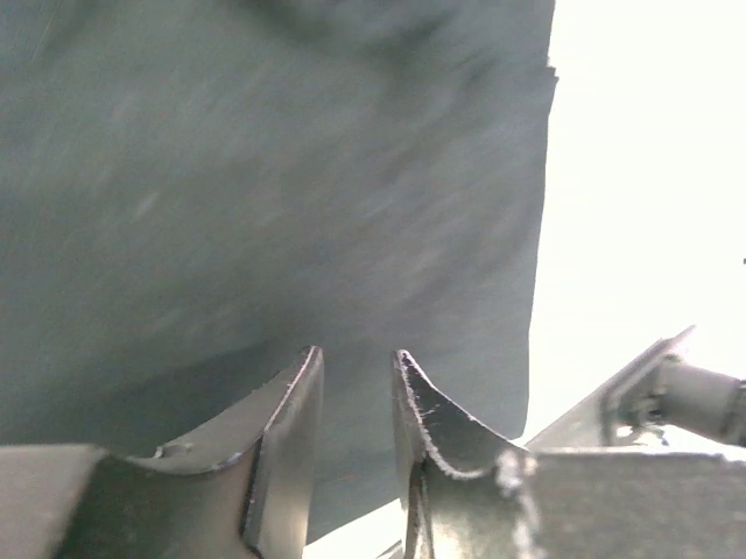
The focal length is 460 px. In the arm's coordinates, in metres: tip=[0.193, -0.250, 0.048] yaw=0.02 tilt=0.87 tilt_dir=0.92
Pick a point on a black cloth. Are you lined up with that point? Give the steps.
Black cloth: pixel (247, 181)
Where the gripper would land, going straight down: (295, 327)
Gap right in the picture ≈ -0.018 m
Gap up in the picture ≈ 0.056 m
Picture right, in the arm's axes = (cos(yaw), sin(yaw)) = (cos(0.02), sin(0.02)) = (1.000, 0.020)
Picture up, in the arm's axes = (-sin(yaw), cos(yaw)) = (-0.020, 1.000)
Move = gap right · picture right + gap up · picture up = -0.018 · (1.000, 0.020) + 0.056 · (-0.020, 1.000) = (-0.019, 0.056) m
Target = tip + move = (0.193, -0.250) + (-0.019, 0.056) = (0.174, -0.194) m
Length of the move = √((-0.019)² + 0.056²) = 0.059 m
Lined up (within 0.02 m)? 0.059 ≥ 0.02, so no
